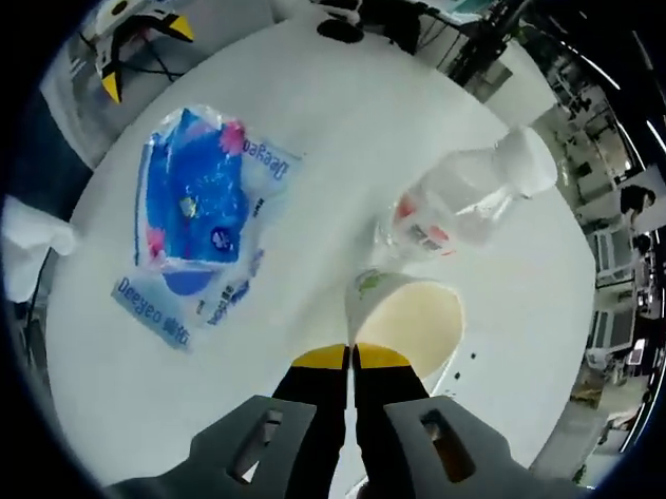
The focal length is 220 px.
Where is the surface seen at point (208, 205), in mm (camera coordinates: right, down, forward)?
(-104, -36, 163)

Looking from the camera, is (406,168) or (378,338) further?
(406,168)

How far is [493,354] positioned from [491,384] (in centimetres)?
5.0

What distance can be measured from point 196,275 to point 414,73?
46.9 cm

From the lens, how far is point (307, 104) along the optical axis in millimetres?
247

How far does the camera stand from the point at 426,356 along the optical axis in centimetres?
11.5

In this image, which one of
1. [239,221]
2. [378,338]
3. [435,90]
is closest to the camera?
[378,338]

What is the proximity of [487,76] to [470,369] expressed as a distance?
2.050 m

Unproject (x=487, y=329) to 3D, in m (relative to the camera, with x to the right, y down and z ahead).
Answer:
(0.202, 0.109, 0.232)

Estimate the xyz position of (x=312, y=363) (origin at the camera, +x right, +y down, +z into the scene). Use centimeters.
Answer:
(-0.9, 5.0, 8.9)

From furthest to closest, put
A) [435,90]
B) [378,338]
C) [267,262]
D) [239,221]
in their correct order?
[435,90] > [267,262] > [239,221] > [378,338]

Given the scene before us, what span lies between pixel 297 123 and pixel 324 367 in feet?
0.842

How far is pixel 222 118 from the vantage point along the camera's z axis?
16.0 centimetres

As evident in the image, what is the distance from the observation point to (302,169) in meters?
0.228

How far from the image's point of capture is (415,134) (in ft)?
0.877

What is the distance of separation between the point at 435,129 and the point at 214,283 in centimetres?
35.0

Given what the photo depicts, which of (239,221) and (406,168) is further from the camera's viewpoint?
(406,168)

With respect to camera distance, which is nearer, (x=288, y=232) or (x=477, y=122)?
(x=288, y=232)

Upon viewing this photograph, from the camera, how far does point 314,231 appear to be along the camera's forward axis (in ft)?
0.716

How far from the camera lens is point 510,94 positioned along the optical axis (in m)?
0.941

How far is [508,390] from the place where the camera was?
221 millimetres

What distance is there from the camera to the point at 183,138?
14.1 centimetres

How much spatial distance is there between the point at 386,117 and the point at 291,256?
22.7cm
